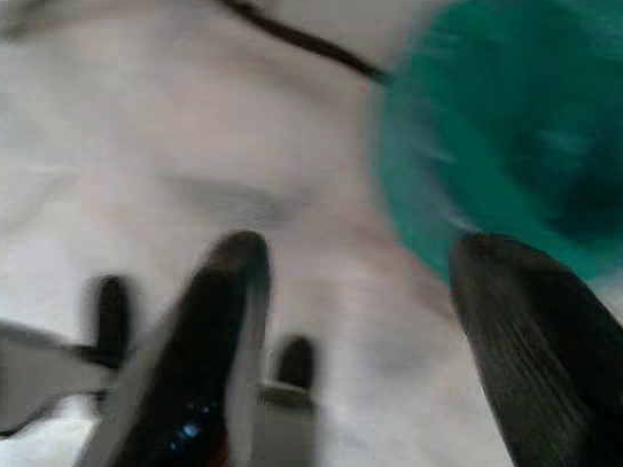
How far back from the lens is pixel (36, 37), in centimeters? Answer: 73.6 centimeters
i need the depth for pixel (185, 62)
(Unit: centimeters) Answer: 72.5 centimeters
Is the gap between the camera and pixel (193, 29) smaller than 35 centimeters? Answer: no
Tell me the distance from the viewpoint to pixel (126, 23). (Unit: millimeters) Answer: 734 millimeters
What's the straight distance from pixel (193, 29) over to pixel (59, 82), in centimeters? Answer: 23.3 centimeters
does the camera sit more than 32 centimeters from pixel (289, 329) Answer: yes
